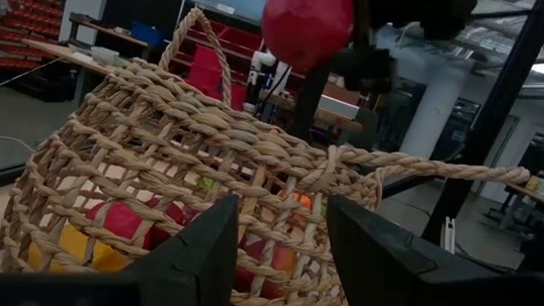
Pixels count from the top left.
nearer the camera? the spot at pixel (417, 260) or the spot at pixel (428, 93)
Answer:
Depth-wise, of the spot at pixel (417, 260) and the spot at pixel (428, 93), the nearer is the spot at pixel (417, 260).
Estimate how far the spot at pixel (418, 134) lies from the spot at pixel (395, 274) in the physical scene.
Answer:
distance from the spot at pixel (395, 274) to the spot at pixel (418, 134) is roughly 5.116 m
quick q: the spot at pixel (418, 134) under 3 m from the cam? Return a boolean.
Answer:
False
What's the distance from my viewpoint to the spot at pixel (454, 72)?
Answer:
The spot at pixel (454, 72) is at a depth of 4.684 m.
